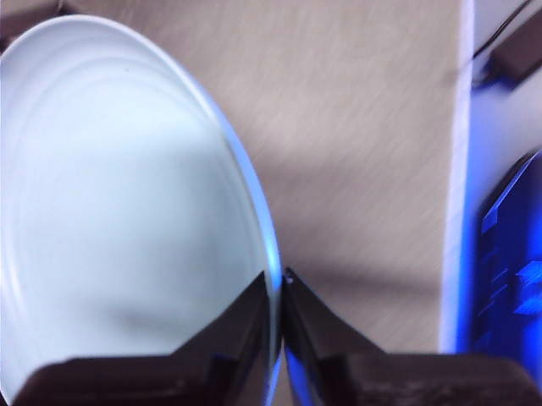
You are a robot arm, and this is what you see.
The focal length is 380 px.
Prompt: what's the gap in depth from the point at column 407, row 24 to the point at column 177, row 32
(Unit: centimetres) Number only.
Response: 8.5

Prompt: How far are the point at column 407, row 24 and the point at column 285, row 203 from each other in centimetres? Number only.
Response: 14.1

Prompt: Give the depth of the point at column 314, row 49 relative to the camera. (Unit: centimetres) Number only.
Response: 27.5

